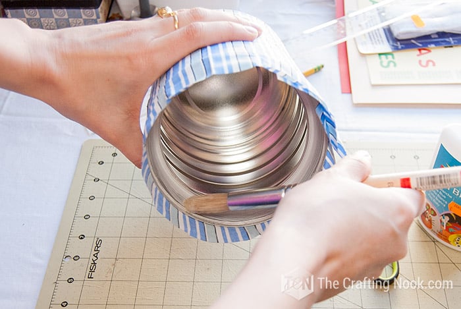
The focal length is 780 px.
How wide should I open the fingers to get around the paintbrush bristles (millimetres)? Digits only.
12
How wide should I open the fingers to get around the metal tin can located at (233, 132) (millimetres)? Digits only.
122
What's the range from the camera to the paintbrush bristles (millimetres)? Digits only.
517
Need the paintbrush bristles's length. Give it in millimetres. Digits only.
28
